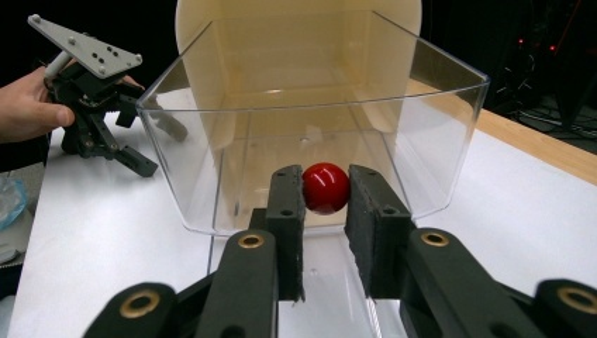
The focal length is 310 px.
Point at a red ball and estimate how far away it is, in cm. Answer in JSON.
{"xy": [325, 185], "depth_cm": 10.0}
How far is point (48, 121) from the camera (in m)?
0.30
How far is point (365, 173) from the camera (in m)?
0.10
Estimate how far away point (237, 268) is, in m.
0.06
